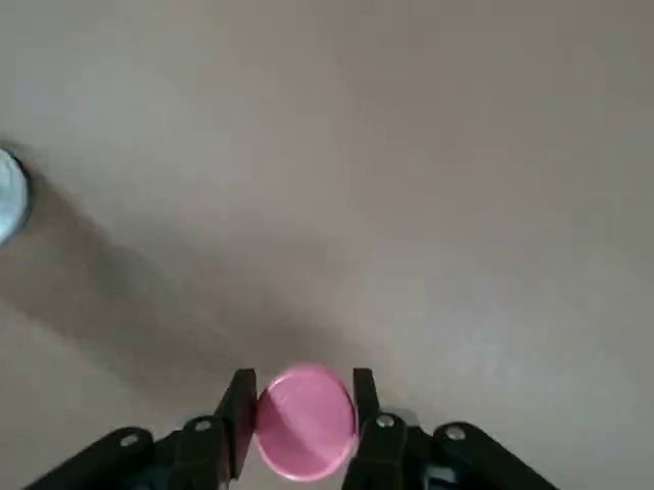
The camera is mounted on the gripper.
1. Guess how far the spot at (606, 332) is from the lens. Report lengths in m.
0.222 meters.
2. Guess how far the spot at (597, 234) is from the lens. Report lengths in m.
0.228 meters.
3. Guess how far the spot at (624, 36) is from the lens. Report lengths in m.
0.240 meters.
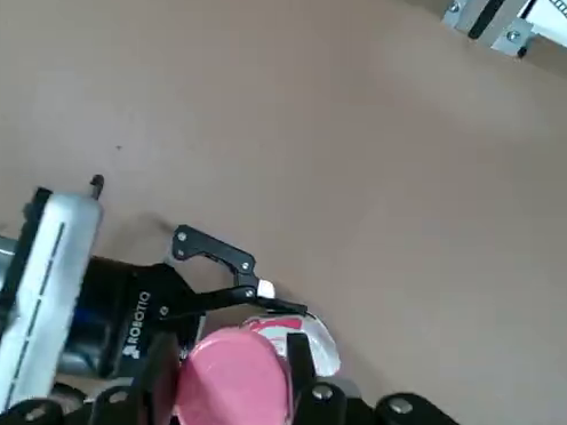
4. Guess how far the spot at (373, 82) is from the lens. Report lengths in m.
0.416 meters.
5. Guess how far the spot at (44, 89) is from the lens. Report lengths in m.
0.431 meters.
6. Guess how far the spot at (181, 312) is from the lens. Report lengths in m.
0.284 meters.
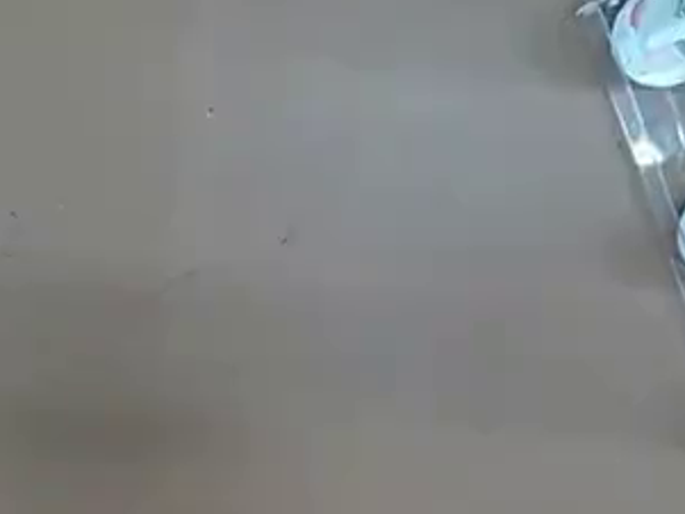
7. Guess how far the spot at (517, 108) is from the lens. Report lengths in m.
0.635 meters.
8. Guess how far the spot at (146, 98) is from the lens. Report lengths in m.
0.609 meters.
9. Guess how far the spot at (356, 303) is from the lens. Report lengths in m.
0.634 meters.
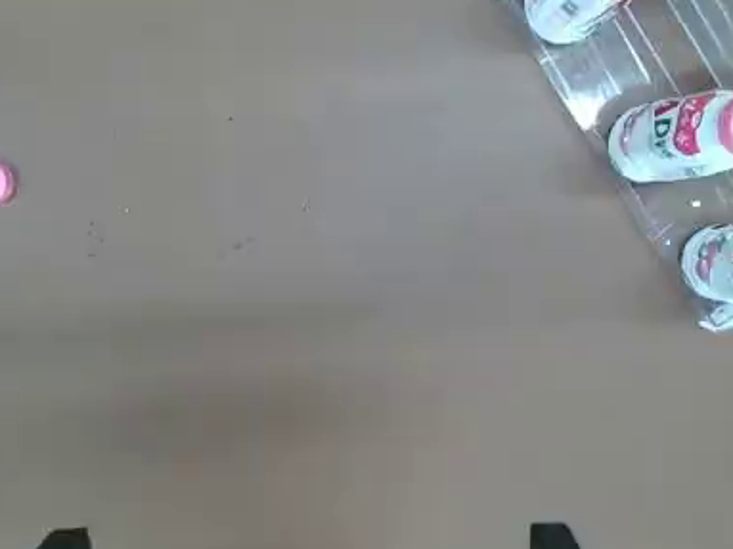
10. Guess how far the spot at (343, 341) is from the lens. Report lengths in m.
0.676 meters.
11. Guess how far the spot at (73, 94) is from the lens. Report lengths in m.
0.649 meters.
12. Guess how far the spot at (632, 310) is from the lens. Report lengths in m.
0.673 meters.
